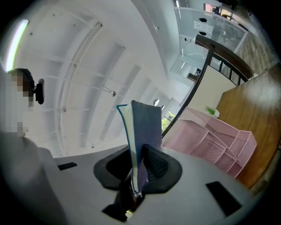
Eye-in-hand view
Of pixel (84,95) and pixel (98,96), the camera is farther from pixel (98,96).
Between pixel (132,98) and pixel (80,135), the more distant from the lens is pixel (132,98).
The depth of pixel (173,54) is 9 feet.
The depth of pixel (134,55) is 7 feet.
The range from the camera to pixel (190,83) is 8 feet.
